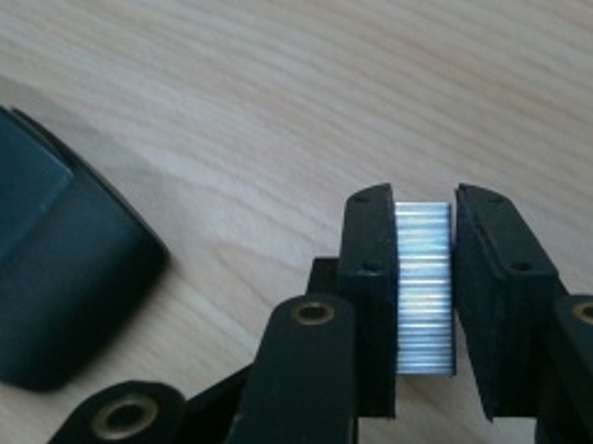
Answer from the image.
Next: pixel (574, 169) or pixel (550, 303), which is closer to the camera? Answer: Pixel (550, 303)
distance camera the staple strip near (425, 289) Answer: ~9.5 cm
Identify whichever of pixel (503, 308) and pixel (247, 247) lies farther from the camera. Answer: Pixel (247, 247)
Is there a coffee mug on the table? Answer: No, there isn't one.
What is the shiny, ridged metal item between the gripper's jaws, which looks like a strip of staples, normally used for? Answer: Fastening sheets of paper together.
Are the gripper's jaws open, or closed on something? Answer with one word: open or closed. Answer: Closed
